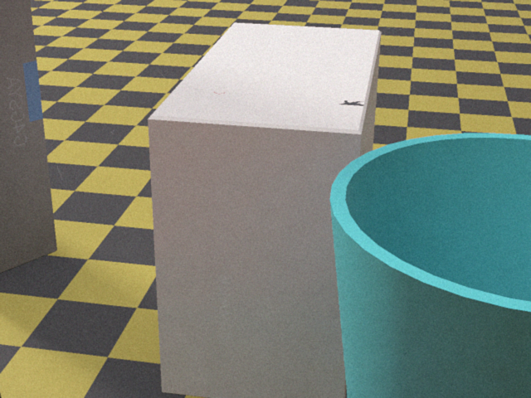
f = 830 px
In this image, the depth of the box at pixel (257,210) is roughly 224 mm.
In this image, the depth of the spot at pixel (388,16) is roughly 730 mm.
In this image, the depth of the spot at pixel (232,128) is roughly 215 mm.
